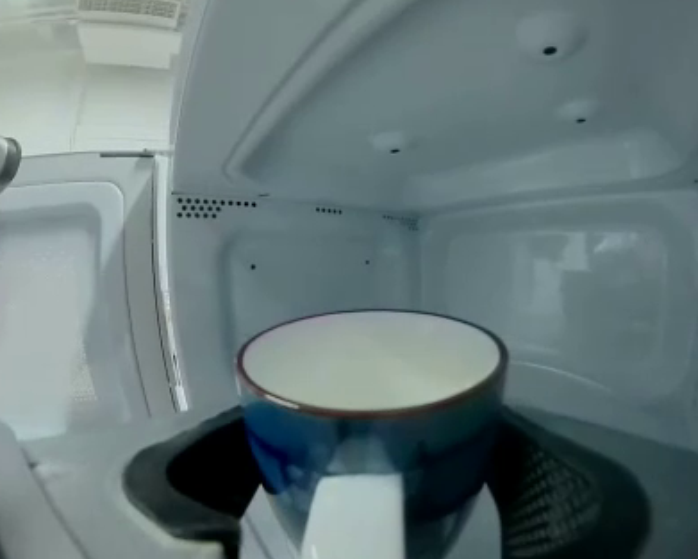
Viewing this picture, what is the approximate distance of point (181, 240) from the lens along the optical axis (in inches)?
7.67

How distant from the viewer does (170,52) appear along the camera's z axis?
73.05 inches

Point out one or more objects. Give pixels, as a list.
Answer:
- blue cup [368, 397]

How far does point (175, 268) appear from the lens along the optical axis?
0.193m

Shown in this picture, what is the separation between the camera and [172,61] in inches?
81.65
